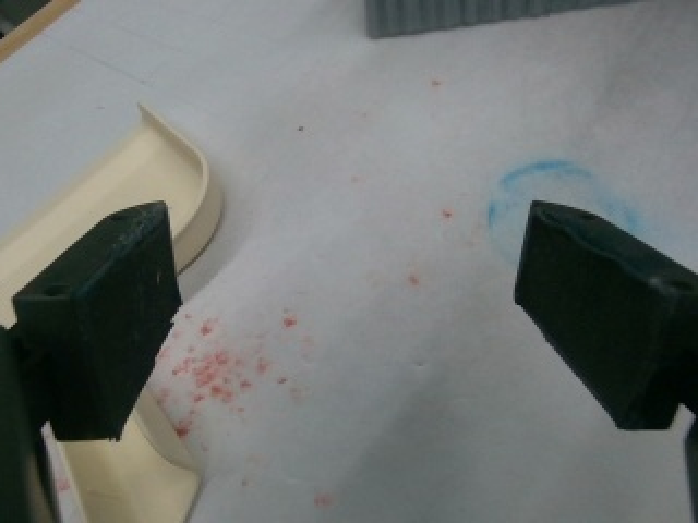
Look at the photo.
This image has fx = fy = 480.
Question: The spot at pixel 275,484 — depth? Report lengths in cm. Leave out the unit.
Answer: 13.9

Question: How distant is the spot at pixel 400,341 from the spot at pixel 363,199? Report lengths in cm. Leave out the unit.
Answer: 6.1

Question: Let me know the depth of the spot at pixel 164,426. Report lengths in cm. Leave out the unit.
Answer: 15.0

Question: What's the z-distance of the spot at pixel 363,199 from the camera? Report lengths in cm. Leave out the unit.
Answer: 18.7

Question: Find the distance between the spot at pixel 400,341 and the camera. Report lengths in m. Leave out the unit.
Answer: 0.153

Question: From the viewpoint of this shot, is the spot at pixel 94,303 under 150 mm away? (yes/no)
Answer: Yes

